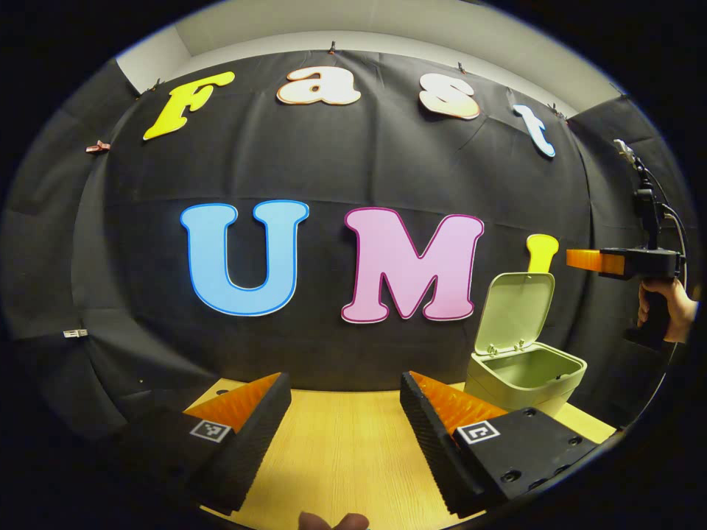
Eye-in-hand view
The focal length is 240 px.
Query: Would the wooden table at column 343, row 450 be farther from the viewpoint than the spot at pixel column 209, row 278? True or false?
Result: false
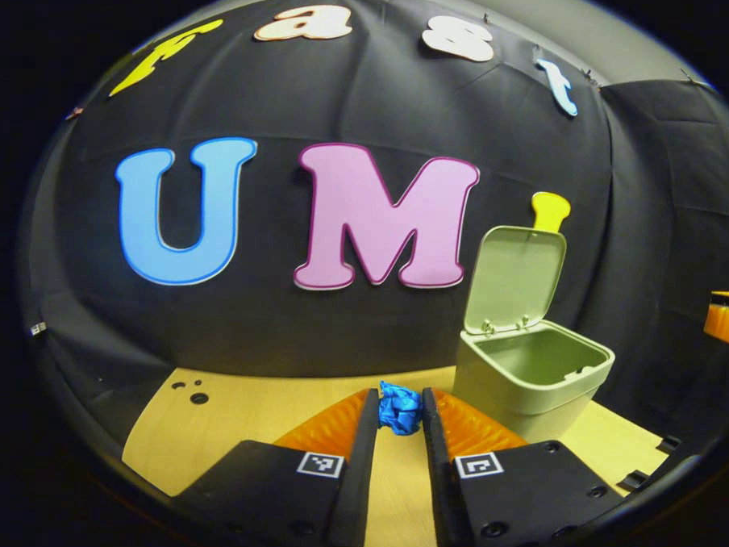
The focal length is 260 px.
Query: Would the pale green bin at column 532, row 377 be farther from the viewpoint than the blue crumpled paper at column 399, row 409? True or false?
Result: true
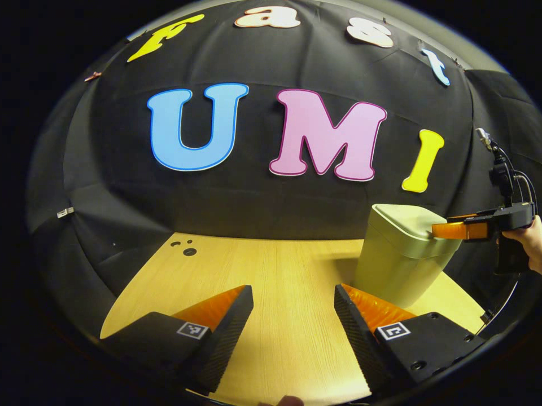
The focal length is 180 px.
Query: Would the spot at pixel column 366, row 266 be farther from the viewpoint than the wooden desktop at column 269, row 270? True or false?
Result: false
